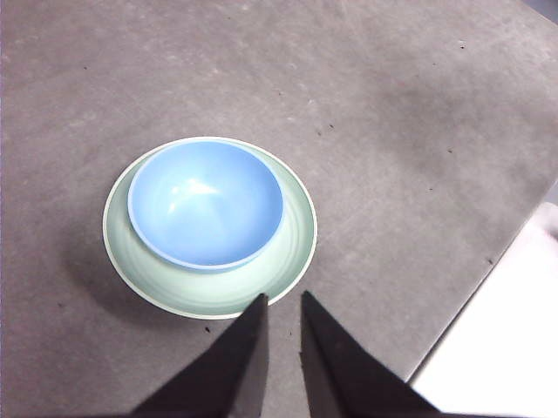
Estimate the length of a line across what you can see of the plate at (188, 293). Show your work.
Real size ≈ 19.7 cm
Edges: (103, 228), (316, 228)
Size in pixels = 316 - 103 = 213 px
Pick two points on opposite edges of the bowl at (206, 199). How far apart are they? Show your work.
Real size ≈ 13.9 cm
Edges: (127, 202), (282, 208)
Size in pixels = √((282 - 127)² + (208 - 202)²) = 155 px
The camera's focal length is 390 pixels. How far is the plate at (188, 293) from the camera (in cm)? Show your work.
Distance from the camera = focal length × real size / size in pixels = 390 × 19.7 / 213 = 36.1 cm
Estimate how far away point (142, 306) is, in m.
0.348
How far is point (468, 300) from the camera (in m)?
0.419
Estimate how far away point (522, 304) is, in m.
0.428
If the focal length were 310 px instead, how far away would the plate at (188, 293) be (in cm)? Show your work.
Distance from the camera = focal length × real size / size in pixels = 310 × 19.7 / 213 = 28.7 cm
